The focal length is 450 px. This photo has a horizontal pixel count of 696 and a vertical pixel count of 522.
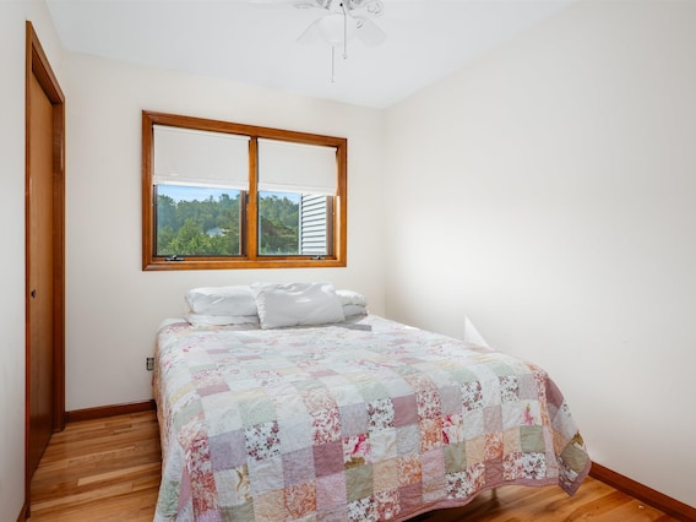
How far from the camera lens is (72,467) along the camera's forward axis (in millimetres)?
2542

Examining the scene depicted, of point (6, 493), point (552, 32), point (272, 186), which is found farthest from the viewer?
point (272, 186)

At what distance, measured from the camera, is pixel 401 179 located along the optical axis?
4124 millimetres

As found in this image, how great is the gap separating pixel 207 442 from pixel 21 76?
172cm

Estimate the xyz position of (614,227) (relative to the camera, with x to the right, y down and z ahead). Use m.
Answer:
(1.40, -0.18, 2.30)

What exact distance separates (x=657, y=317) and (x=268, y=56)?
290 cm

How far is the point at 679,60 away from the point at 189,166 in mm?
3187

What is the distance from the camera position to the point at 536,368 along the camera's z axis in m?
2.05

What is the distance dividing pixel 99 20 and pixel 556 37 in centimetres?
273

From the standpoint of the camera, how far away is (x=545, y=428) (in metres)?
1.97

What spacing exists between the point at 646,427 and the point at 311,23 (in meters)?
2.79

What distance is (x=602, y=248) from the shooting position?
237 cm

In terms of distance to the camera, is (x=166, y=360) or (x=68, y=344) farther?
(x=68, y=344)

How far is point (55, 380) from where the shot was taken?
120 inches

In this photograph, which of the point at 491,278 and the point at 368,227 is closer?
the point at 491,278

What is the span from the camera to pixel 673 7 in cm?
203

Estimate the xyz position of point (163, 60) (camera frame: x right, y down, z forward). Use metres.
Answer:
(-1.33, -1.44, 3.29)

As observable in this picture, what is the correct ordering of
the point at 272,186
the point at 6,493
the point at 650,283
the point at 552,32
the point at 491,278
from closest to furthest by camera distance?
the point at 6,493
the point at 650,283
the point at 552,32
the point at 491,278
the point at 272,186

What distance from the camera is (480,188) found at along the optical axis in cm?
319

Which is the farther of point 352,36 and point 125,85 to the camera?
point 125,85

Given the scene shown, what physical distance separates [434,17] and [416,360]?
79.1 inches

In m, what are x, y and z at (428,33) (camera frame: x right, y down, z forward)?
(0.51, -1.45, 2.85)

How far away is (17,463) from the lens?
1923mm
